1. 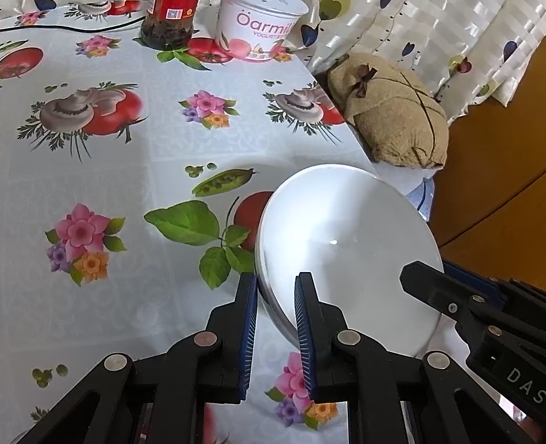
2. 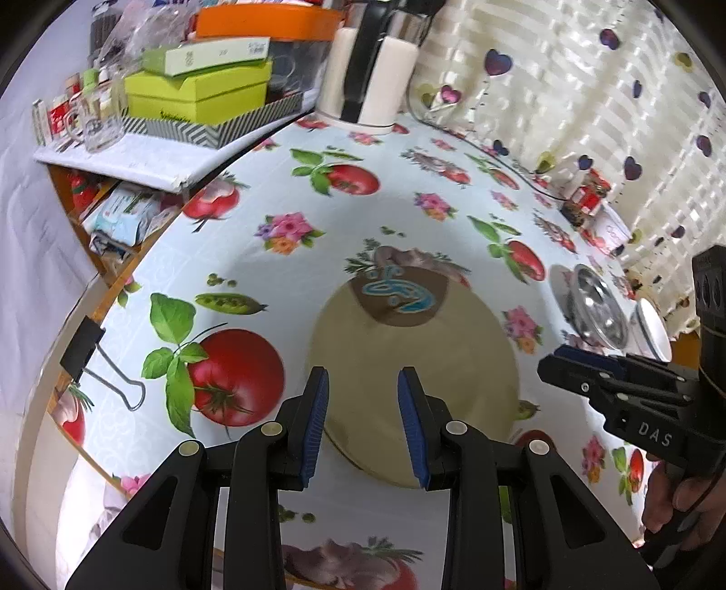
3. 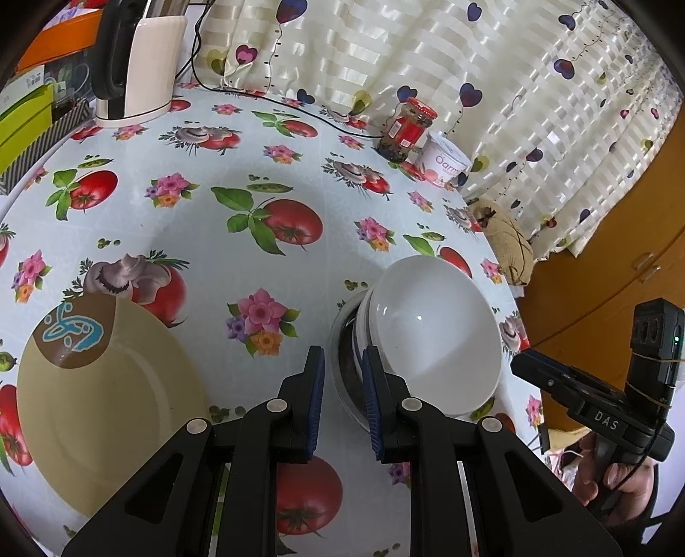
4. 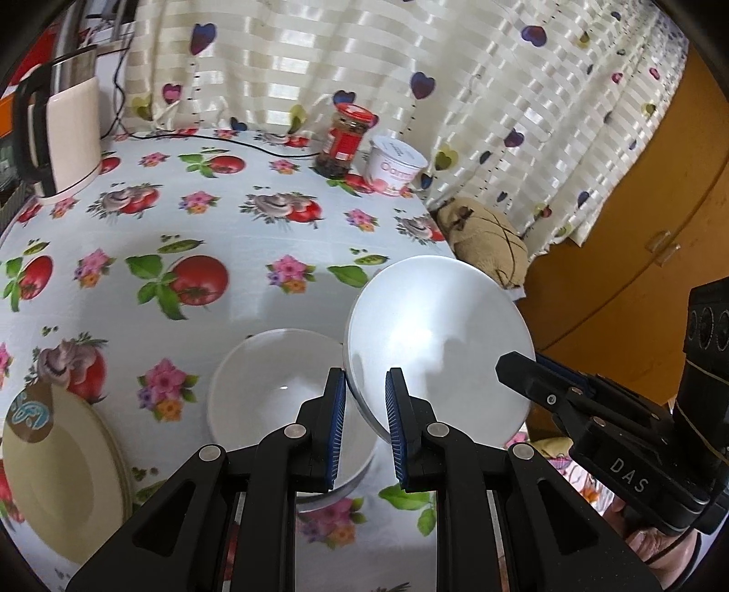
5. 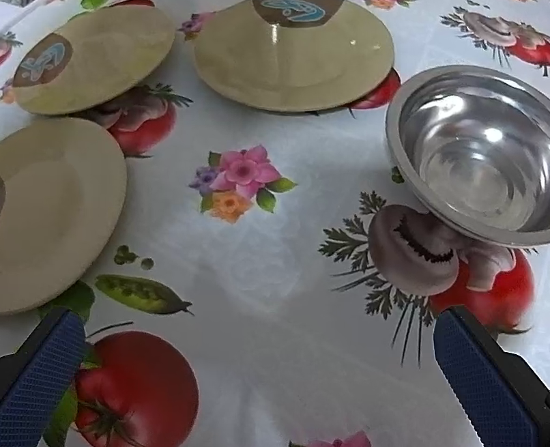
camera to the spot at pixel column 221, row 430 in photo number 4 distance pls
0.135 metres

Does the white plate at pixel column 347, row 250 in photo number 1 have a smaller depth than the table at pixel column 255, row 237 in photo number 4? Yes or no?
yes

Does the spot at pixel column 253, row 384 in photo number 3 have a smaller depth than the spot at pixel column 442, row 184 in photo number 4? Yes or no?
yes

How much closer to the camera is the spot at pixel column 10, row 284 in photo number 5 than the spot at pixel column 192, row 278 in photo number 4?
0.045 metres

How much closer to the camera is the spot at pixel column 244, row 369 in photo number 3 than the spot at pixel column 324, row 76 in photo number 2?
0.164 metres

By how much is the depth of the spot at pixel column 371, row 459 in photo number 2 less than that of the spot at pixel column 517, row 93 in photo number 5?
0.092 metres

